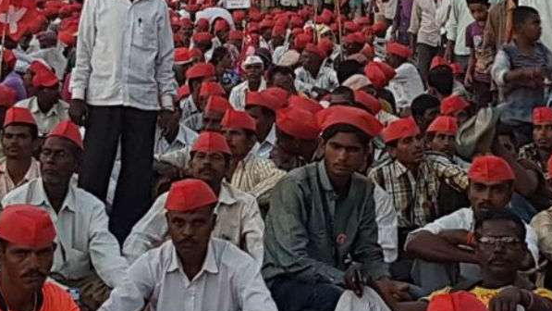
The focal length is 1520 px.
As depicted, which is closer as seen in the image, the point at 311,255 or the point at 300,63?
the point at 311,255

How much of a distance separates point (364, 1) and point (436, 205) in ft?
64.1

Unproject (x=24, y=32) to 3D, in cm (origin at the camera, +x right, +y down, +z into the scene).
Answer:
(-277, -135, 1671)

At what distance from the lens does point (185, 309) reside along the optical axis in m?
6.42

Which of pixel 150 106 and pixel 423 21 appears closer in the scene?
pixel 150 106

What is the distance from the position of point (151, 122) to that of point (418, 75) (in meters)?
5.35

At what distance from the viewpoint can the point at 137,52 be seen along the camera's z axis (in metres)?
8.69

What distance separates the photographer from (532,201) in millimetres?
8093

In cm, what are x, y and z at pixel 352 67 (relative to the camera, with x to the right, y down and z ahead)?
(65, -75, 1287)

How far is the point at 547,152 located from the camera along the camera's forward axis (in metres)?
8.86

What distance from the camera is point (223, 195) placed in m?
7.33

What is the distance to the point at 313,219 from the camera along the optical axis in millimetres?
6991

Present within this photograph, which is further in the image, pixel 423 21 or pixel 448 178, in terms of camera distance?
pixel 423 21

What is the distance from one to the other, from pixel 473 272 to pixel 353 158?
32.6 inches

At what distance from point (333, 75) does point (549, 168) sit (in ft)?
22.1

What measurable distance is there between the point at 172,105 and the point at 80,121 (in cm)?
59

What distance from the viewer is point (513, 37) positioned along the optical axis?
9.79 meters

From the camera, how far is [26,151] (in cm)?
801

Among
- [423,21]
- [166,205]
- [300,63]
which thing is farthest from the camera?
[423,21]

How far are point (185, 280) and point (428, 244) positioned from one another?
130 cm

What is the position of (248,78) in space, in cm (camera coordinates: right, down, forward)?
(-23, -65, 1279)

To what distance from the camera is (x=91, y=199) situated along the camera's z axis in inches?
286

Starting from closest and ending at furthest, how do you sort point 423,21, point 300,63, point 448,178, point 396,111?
1. point 448,178
2. point 396,111
3. point 300,63
4. point 423,21
